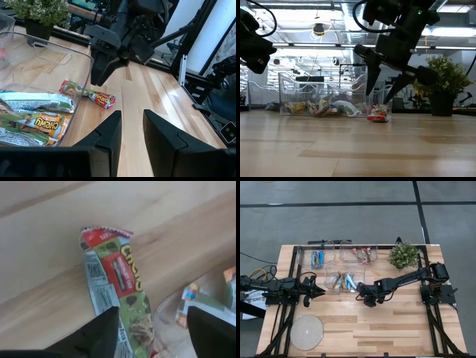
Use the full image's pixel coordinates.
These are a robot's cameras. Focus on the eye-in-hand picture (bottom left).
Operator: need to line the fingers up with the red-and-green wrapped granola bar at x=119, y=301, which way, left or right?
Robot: Left
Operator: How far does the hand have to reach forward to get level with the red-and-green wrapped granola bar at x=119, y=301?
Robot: About 0.012 m
